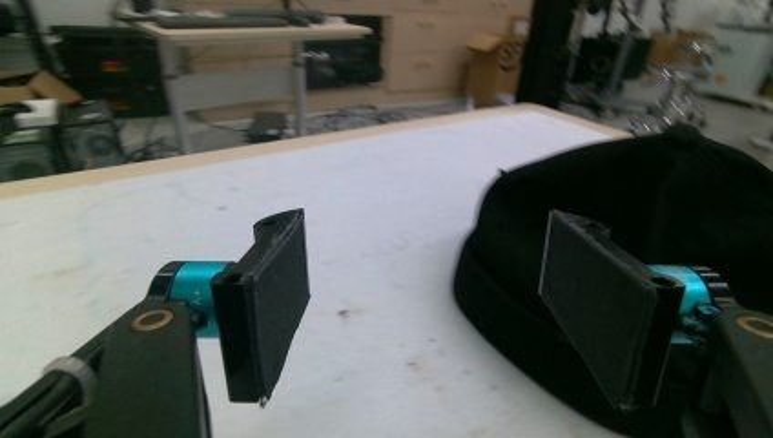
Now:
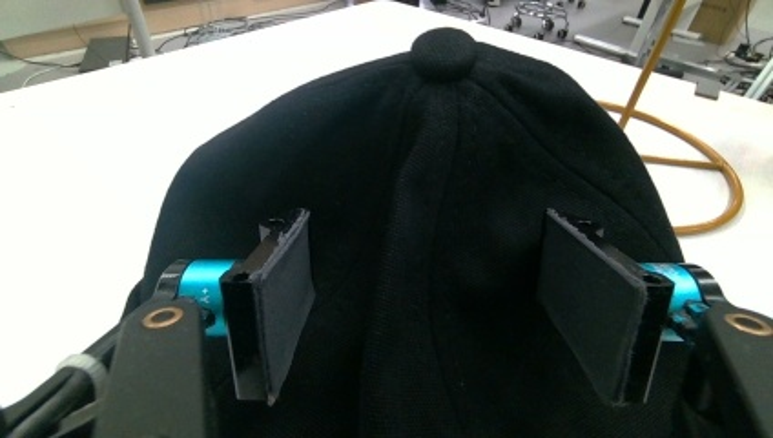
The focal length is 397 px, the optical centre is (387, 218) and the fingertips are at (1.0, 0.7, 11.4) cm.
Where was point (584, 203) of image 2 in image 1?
[764, 221]
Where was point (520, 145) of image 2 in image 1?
[719, 187]
